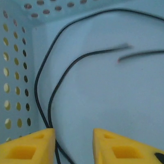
1. Out of the blue basket at x=3, y=40 and point x=116, y=122, which is closer in?
blue basket at x=3, y=40
2. Depth order question: does point x=69, y=27 come after point x=120, y=123 going away from the camera?
Yes
3. Tell me: point x=57, y=23 or point x=116, y=153, which is nearer the camera?
point x=116, y=153
4. How far away does point x=24, y=39 sit from the point where this was shot in centimetres? Number only.
17.7
5. From the blue basket at x=3, y=40, how far is point x=116, y=122 in centimetres? Number only.
13.2
6. What is the distance between point x=69, y=27 and point x=116, y=153, measured point to point in centimetres? Number only.
15.6
7. How far is point x=141, y=30 from me, looking through this camera in centimetres? Number only.
17.4
